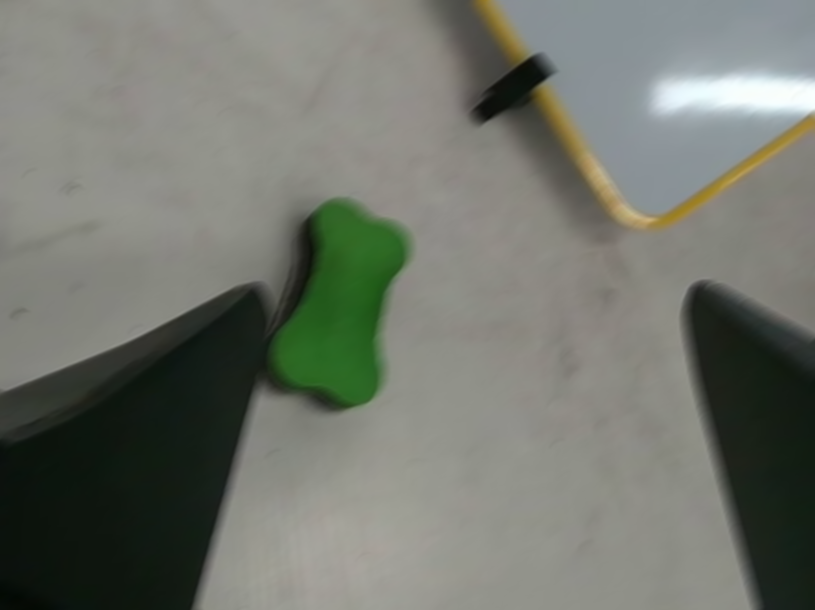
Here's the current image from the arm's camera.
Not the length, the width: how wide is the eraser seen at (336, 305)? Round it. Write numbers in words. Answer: Three centimetres.
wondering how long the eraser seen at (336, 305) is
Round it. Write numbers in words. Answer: Seven centimetres.
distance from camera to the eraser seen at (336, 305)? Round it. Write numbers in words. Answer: Twenty-five centimetres.
